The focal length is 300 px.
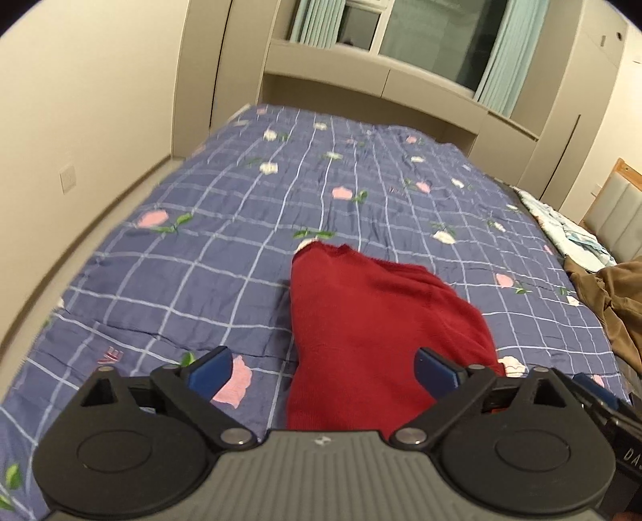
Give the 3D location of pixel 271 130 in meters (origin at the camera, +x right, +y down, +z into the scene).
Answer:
(-0.156, -0.441, 0.803)

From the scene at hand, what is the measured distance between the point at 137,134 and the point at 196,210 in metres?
1.29

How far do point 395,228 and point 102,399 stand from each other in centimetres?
52.1

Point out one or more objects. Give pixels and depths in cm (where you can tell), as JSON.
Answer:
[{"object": "brown garment", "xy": [618, 289]}, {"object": "wall", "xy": [80, 120]}, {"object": "blue checked bedspread", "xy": [225, 257], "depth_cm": 36.2}, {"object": "dark red knitted garment", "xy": [373, 321], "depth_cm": 29.1}, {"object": "light blue patterned cloth", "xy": [570, 229], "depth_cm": 97.5}]

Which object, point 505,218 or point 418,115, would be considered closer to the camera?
point 505,218

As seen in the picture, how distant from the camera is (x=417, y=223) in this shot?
57.5cm

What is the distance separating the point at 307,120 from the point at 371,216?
67.8 centimetres

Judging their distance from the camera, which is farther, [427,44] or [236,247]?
[427,44]

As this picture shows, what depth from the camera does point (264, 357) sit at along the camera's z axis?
0.28 m

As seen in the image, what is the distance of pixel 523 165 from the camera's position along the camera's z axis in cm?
165.9

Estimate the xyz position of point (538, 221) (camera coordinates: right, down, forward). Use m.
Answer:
(0.887, -0.237, 0.985)

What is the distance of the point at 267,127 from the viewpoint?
83.2 cm

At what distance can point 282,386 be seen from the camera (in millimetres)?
256

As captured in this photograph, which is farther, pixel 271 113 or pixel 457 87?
pixel 457 87

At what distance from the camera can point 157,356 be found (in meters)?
0.25

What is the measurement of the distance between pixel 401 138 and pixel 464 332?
39.86 inches

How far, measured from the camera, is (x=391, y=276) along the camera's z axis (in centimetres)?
35.4

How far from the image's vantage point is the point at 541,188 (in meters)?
1.75
